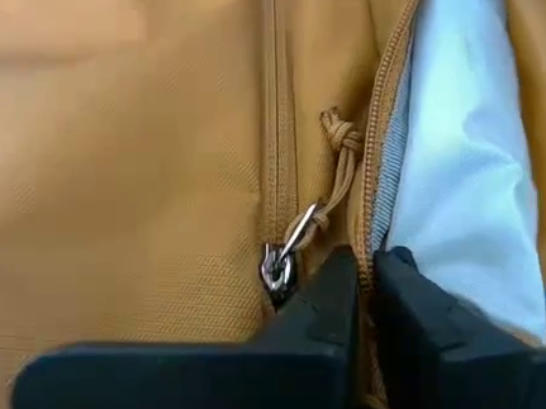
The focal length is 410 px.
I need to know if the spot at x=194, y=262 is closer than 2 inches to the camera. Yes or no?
No

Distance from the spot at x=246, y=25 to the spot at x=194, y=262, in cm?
Estimated: 9.0 centimeters.

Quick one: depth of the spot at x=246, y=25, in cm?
Somewhere near 15.4 centimeters.

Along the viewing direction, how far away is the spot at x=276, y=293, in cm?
The depth is 11.7 centimeters.

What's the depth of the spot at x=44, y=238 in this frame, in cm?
13.4 centimeters, roughly.

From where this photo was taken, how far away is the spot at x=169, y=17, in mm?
It's about 159 millimeters away.

